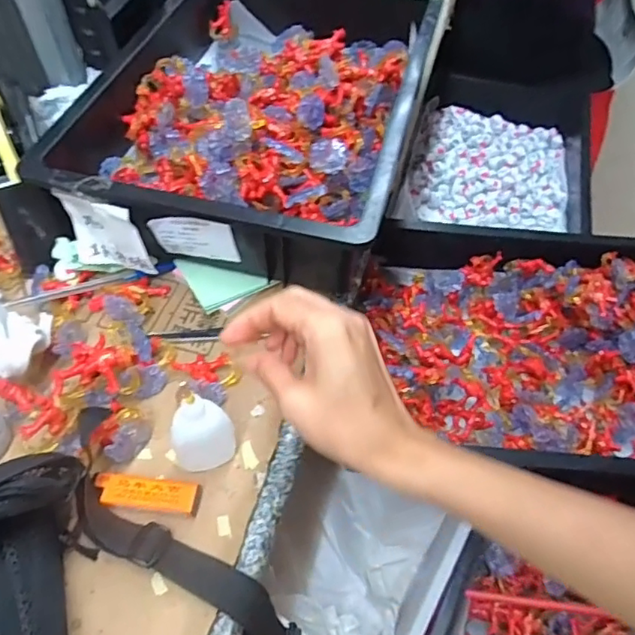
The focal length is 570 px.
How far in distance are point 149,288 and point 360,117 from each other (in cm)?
28.3

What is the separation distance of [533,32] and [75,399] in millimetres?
1113

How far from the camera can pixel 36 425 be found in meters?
0.424

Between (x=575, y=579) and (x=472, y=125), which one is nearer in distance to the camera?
(x=575, y=579)

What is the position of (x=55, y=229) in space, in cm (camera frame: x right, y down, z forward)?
(-24.3, -8.2, 52.8)

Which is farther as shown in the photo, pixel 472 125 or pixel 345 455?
pixel 472 125

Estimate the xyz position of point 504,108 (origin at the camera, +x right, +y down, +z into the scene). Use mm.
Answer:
(386, -431, 1175)

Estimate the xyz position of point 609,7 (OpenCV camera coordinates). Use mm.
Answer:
(739, -785, 1444)

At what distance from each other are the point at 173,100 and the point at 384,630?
58.9cm

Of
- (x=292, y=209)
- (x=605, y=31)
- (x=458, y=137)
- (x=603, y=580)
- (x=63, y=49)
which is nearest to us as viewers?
(x=603, y=580)

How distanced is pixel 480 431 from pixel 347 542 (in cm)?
19.3

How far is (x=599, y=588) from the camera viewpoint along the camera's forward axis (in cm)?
28.6

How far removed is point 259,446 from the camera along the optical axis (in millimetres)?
447

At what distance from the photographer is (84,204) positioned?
483mm

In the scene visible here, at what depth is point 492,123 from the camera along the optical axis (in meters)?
1.113

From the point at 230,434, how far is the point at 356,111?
0.368 metres

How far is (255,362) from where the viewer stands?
1.172 feet

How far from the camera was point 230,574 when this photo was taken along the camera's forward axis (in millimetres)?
397

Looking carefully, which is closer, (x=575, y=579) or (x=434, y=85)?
(x=575, y=579)

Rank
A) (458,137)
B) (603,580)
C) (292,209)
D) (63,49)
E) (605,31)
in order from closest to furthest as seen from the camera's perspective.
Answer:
(603,580), (292,209), (63,49), (458,137), (605,31)

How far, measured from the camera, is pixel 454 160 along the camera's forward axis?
40.61 inches

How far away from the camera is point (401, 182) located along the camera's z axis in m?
0.981
